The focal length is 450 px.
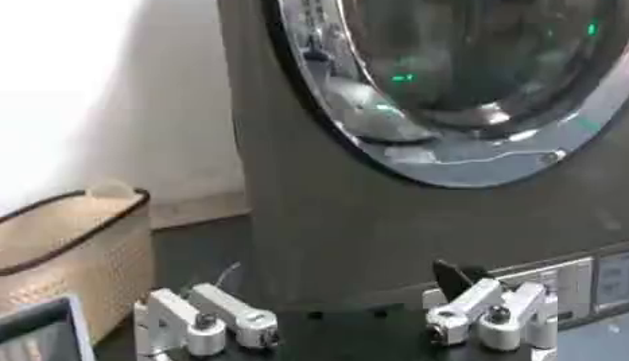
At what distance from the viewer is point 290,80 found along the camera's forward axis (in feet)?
1.77

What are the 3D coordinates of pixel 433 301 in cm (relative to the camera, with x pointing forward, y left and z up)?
(66.0, -17.6, -17.8)

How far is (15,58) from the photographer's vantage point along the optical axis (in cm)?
126.6

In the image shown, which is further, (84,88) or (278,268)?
(84,88)

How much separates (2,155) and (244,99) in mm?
1121

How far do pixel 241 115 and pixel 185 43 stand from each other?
893 millimetres

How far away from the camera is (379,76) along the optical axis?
55.3 cm

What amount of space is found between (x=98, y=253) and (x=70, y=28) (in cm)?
80.7

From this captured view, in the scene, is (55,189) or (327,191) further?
(55,189)

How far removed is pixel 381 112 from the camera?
0.53m

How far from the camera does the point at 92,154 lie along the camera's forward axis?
137.2cm

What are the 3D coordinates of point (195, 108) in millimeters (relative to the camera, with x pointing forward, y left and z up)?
(1405, 374, 228)

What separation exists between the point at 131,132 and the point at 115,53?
24.0 cm

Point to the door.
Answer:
(334, 117)

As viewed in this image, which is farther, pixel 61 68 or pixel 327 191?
pixel 61 68

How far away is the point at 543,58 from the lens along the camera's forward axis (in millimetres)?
594

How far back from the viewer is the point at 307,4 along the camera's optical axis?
48.7cm

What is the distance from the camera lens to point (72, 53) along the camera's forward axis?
1.29m
